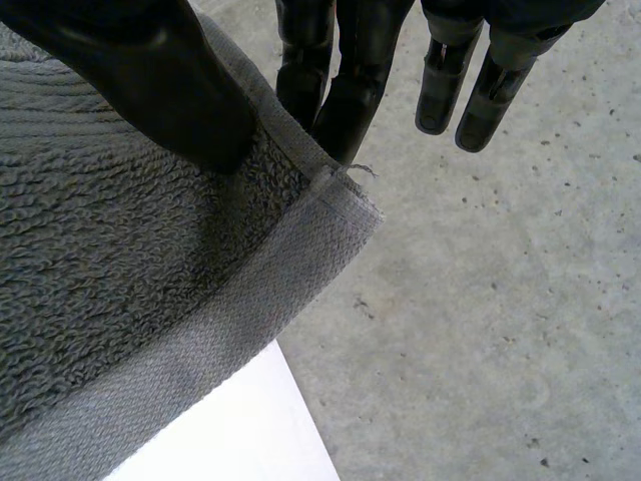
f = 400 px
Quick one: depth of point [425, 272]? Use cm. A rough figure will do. The camera is 44 centimeters from point [425, 272].
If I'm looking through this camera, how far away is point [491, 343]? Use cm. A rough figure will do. Looks like 43 centimeters.
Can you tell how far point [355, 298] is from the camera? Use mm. It's roughly 453 millimeters from the lens.
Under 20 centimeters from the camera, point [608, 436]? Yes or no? No.
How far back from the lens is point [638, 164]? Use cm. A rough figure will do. Maybe 42 centimeters.
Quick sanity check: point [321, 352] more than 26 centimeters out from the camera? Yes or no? Yes.
